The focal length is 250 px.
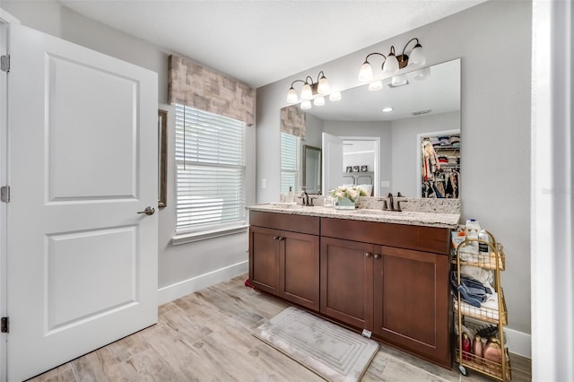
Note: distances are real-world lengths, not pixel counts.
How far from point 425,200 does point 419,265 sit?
27.5 inches

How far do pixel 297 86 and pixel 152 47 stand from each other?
58.8 inches

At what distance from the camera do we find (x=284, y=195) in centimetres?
305

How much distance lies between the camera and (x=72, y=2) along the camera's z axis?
1802mm

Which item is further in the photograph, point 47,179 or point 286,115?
point 286,115

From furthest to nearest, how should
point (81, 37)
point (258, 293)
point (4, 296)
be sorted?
point (258, 293) > point (81, 37) > point (4, 296)

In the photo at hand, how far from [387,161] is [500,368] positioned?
1567 mm

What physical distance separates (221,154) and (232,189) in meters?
0.46

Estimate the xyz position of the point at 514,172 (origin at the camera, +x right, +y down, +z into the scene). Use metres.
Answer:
(1.55, -0.13, 1.71)

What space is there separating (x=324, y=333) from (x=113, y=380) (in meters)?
1.38

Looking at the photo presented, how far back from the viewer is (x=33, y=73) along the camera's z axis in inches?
59.4

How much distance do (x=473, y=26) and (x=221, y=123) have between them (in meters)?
2.44

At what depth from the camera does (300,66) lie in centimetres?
272

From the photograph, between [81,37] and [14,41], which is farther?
[81,37]

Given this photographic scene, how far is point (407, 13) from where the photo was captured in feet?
6.22

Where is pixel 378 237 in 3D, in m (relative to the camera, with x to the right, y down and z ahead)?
(0.64, 0.32, 1.74)

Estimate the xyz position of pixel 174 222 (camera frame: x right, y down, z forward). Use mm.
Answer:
(-1134, 321, 2514)

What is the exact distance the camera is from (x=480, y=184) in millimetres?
1834

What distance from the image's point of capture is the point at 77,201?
5.49ft

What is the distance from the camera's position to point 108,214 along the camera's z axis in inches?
70.7

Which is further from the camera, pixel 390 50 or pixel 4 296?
pixel 390 50

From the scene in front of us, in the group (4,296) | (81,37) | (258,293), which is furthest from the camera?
(258,293)

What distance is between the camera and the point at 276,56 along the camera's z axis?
2.51 meters
